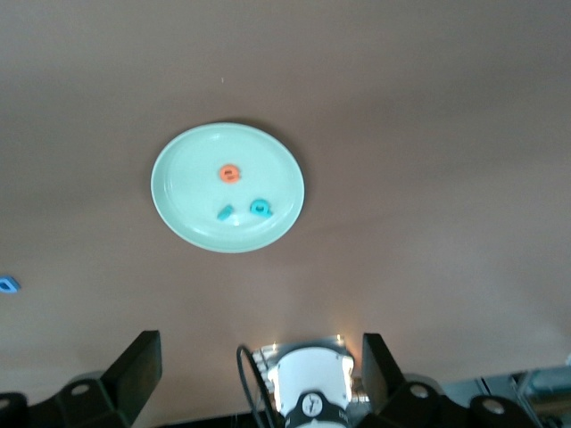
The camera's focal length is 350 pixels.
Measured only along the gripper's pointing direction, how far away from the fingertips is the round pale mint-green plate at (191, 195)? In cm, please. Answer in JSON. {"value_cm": 32}
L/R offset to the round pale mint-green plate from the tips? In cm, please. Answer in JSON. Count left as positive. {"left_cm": 12}
